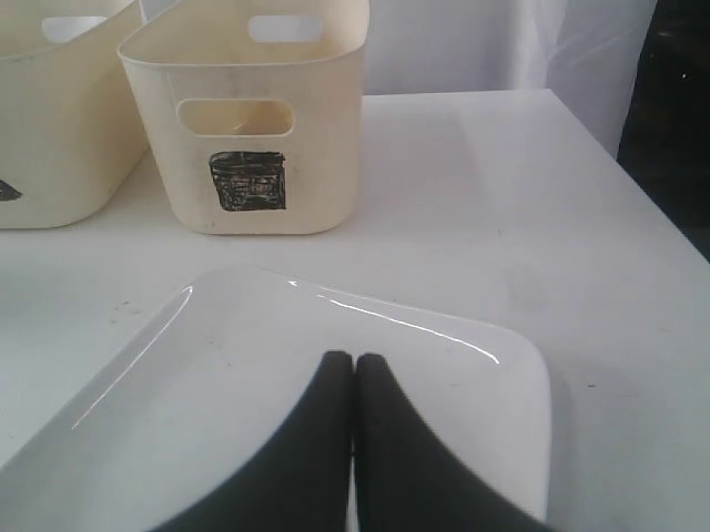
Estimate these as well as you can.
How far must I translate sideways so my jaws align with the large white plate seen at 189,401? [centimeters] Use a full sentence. To be in line with the large white plate seen at 189,401, the fingertips should slide 9.4 cm to the left.
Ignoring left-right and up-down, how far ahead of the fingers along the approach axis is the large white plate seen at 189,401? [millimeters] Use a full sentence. Along the tool axis, the large white plate seen at 189,401 sits beyond the tool tip by 170 mm.
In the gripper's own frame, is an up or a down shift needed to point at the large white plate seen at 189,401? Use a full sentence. To aim directly at the large white plate seen at 189,401, the end effector must shift, in its own frame, down.
